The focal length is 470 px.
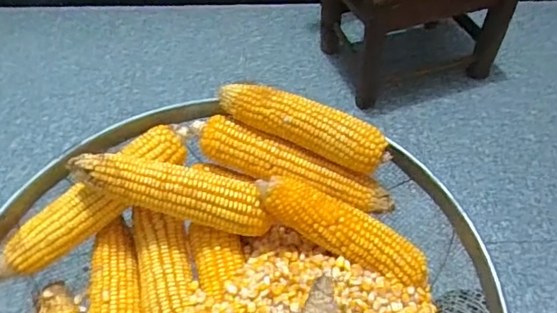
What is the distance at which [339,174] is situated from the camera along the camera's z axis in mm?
518

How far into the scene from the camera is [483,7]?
1.012 metres

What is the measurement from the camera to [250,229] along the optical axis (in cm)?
48.9

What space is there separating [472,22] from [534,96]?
241mm

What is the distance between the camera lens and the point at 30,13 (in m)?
1.347

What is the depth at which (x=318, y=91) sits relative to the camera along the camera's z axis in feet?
3.751

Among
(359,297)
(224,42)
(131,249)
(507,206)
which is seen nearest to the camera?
(359,297)

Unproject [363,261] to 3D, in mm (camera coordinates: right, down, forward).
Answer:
(87, 107, 475)

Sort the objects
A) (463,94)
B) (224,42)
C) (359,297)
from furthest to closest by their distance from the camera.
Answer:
(224,42) > (463,94) > (359,297)

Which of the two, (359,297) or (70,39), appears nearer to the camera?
(359,297)

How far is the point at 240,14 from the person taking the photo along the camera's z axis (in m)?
1.318

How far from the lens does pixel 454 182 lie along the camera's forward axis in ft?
3.186

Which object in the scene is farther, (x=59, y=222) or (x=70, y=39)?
(x=70, y=39)

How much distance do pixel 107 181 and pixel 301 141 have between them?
0.202 meters

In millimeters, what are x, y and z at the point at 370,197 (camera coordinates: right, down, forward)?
(102, 45, 515)

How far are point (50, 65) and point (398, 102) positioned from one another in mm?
873

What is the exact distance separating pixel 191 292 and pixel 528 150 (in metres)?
0.860

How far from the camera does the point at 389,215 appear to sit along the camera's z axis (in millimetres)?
952

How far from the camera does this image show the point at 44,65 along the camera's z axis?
121.3 centimetres

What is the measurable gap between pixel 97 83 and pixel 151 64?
14.0cm

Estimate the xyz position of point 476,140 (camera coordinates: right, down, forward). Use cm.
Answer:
(45.0, -3.5, 105.0)

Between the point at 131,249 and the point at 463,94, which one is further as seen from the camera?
the point at 463,94

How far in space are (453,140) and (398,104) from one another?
0.153 meters
